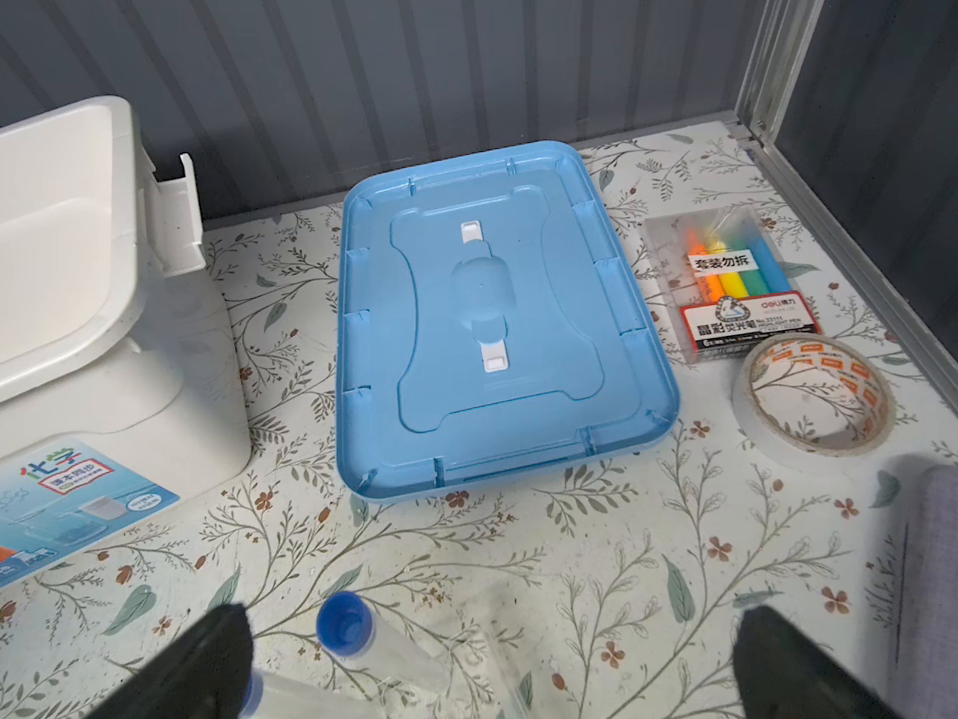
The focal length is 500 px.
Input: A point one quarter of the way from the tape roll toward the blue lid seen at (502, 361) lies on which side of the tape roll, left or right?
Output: Left.
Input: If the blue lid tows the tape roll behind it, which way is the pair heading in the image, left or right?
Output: Left.
